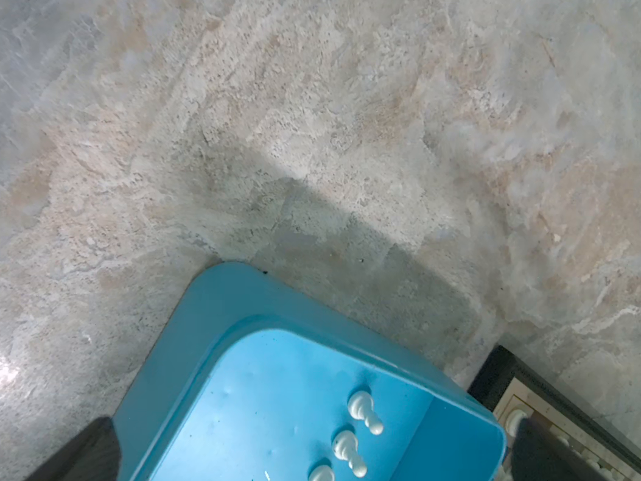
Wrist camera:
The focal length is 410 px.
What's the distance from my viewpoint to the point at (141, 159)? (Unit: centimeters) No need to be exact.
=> 17 cm
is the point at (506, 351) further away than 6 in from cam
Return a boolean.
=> True
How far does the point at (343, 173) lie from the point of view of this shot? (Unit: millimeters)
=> 216 mm
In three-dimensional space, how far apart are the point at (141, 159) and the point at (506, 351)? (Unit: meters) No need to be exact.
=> 0.27 m
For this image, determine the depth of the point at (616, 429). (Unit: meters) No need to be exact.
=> 0.42 m
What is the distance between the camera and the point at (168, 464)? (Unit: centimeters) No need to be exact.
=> 22 cm
